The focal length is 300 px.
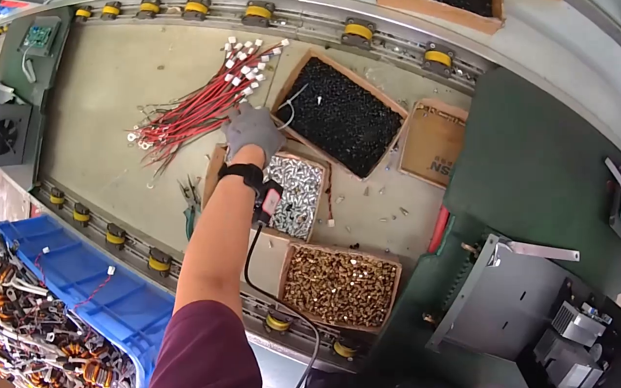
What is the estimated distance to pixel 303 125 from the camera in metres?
0.534

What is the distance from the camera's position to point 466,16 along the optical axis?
37.1cm

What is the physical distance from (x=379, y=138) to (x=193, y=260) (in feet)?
1.208

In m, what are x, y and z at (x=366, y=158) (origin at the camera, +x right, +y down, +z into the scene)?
(0.100, -0.063, 0.526)

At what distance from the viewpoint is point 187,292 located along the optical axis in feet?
0.900

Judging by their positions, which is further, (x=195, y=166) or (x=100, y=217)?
(x=100, y=217)

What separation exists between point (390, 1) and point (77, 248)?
33.96 inches

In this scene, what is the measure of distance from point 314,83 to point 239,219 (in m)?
0.294

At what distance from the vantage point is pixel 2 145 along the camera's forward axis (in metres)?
0.522

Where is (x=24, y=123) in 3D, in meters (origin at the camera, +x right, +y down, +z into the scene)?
(-0.856, -0.228, 0.584)

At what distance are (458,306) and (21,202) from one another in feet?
3.967

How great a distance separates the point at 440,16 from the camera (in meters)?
0.389

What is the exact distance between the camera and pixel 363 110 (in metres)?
0.512

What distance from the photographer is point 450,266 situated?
1.496 feet

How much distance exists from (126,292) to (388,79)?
657 millimetres

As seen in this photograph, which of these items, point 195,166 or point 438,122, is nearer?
point 438,122

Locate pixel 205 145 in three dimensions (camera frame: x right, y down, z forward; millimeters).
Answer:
(-218, -104, 595)

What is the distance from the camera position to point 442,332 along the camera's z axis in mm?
401

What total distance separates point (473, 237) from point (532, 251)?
12.4cm

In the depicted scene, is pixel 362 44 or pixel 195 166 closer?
pixel 362 44

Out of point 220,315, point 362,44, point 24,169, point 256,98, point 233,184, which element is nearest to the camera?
point 220,315

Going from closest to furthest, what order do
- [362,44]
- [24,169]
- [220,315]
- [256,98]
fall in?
[220,315] < [362,44] < [256,98] < [24,169]

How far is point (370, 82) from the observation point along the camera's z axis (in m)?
0.513
